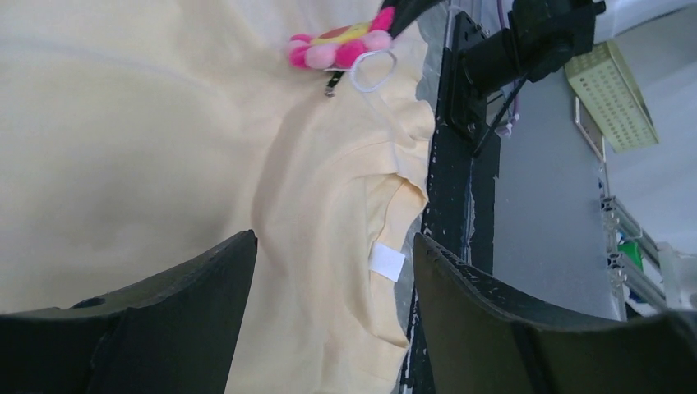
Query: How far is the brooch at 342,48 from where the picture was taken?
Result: That's 18.0 cm.
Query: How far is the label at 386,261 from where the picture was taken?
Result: That's 30.1 cm.
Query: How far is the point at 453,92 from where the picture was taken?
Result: That's 42.3 cm.
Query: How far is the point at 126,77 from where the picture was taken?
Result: That's 20.5 cm.
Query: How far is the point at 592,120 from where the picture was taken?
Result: That's 78.3 cm.
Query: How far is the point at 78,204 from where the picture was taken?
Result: That's 17.4 cm.
